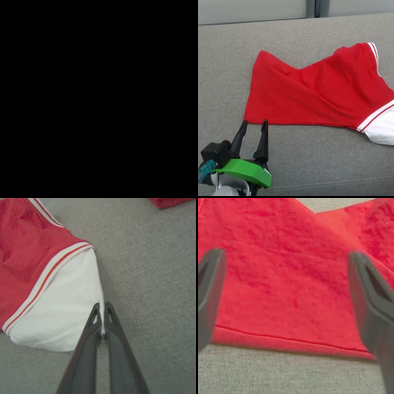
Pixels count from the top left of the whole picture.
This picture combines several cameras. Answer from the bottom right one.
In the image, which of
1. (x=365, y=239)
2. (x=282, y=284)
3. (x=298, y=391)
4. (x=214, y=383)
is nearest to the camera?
(x=214, y=383)

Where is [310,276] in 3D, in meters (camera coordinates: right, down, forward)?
(0.012, -0.016, 0.248)

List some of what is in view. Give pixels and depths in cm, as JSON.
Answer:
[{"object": "garment", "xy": [301, 267], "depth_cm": 24.7}]

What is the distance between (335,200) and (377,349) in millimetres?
344

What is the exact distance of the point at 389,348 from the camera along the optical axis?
3.06 inches

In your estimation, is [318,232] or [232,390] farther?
[318,232]

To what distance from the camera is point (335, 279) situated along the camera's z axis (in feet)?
0.822

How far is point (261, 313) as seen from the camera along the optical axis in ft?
0.744

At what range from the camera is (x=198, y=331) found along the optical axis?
80 mm

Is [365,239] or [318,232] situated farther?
[365,239]

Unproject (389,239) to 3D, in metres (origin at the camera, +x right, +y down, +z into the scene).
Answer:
(0.085, -0.051, 0.276)

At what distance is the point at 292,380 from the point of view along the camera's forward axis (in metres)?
0.217

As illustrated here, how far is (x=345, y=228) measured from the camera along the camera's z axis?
0.289m

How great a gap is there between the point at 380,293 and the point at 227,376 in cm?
14.0

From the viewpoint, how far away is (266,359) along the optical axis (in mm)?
217

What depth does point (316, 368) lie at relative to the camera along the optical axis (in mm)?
229

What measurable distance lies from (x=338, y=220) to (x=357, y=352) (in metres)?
0.130

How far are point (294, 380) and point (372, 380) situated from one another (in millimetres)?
65
